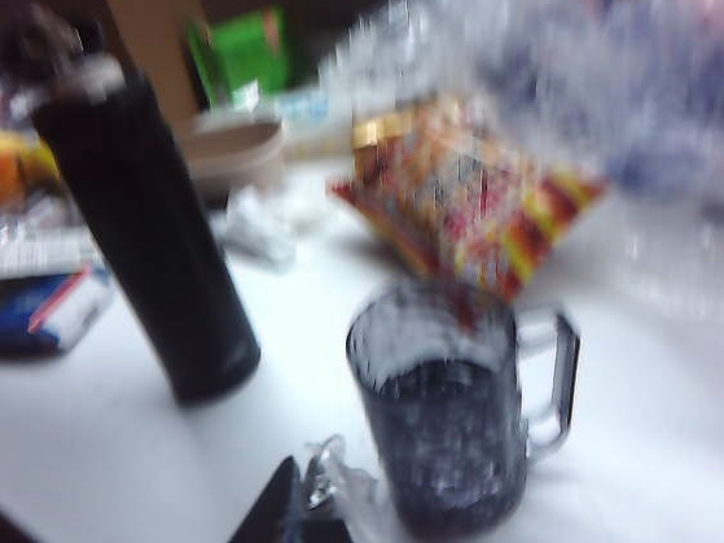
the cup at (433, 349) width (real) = 9.9 centimeters
